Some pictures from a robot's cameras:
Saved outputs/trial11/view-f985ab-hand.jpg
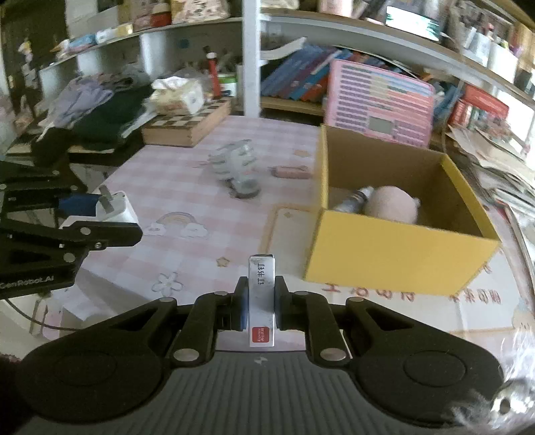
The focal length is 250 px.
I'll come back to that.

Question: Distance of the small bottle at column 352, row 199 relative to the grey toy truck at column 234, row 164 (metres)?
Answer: about 0.201 meters

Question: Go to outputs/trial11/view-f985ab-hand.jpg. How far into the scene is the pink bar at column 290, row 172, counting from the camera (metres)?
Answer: about 0.461 meters

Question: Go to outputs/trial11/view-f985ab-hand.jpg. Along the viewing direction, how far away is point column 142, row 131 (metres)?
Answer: about 0.556 meters

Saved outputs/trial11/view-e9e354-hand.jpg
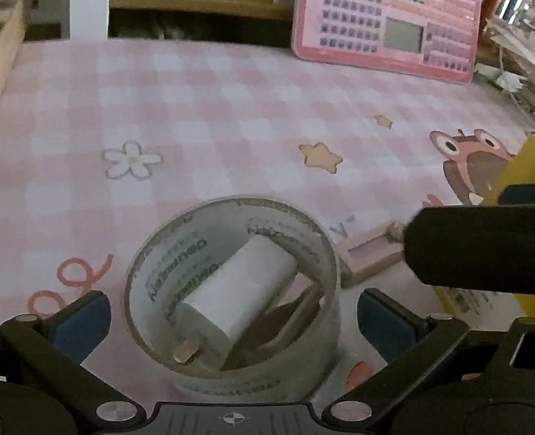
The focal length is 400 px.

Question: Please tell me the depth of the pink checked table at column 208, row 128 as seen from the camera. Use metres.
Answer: about 0.295 meters

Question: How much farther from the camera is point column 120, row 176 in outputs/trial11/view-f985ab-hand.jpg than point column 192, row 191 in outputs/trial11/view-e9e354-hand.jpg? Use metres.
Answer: 0.225 meters

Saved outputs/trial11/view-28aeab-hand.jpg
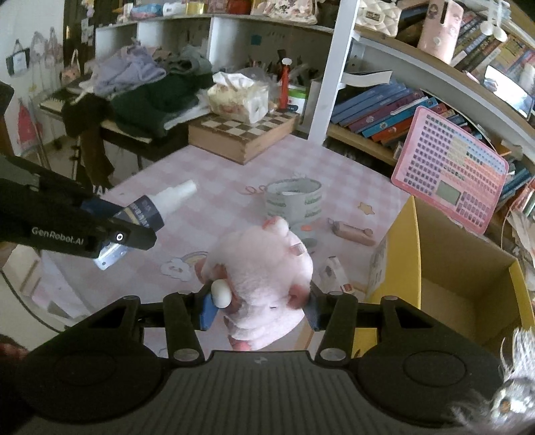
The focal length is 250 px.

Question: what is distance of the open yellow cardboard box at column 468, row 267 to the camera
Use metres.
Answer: about 0.281 meters

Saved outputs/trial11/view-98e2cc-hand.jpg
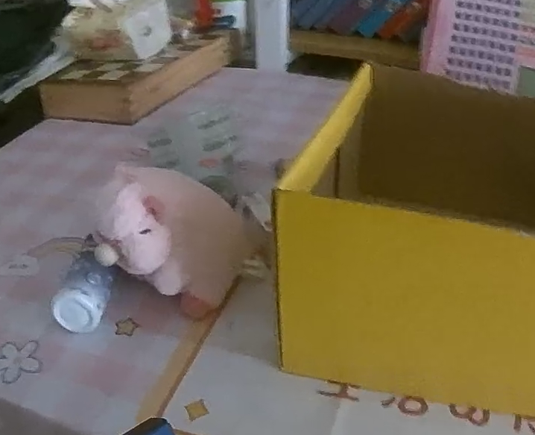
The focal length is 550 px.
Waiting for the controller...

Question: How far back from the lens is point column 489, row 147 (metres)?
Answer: about 0.416 meters

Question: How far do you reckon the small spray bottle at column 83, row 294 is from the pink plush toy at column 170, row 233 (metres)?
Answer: about 0.072 meters

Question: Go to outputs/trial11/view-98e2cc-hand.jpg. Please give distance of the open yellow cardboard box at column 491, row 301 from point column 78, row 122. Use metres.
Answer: about 0.556 meters

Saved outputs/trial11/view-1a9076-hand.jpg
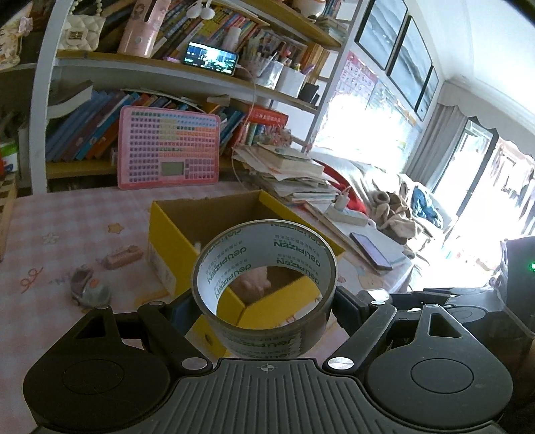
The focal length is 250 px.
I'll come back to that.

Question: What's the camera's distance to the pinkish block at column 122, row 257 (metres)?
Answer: about 0.360 meters

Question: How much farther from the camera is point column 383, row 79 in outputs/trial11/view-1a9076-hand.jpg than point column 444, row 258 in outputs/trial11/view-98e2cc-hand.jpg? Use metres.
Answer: 1.339 meters

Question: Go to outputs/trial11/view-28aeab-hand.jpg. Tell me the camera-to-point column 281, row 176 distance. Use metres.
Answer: about 0.476 meters

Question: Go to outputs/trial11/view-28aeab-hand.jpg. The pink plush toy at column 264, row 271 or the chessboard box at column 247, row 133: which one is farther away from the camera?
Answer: the chessboard box

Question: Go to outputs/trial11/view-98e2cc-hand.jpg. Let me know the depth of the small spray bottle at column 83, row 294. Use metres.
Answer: about 0.335 meters

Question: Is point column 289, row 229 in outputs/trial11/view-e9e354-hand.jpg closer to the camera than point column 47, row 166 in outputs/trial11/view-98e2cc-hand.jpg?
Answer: yes

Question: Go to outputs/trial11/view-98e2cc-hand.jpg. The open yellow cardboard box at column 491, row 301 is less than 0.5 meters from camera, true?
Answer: yes

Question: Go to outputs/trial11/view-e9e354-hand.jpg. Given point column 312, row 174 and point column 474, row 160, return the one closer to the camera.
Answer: point column 312, row 174

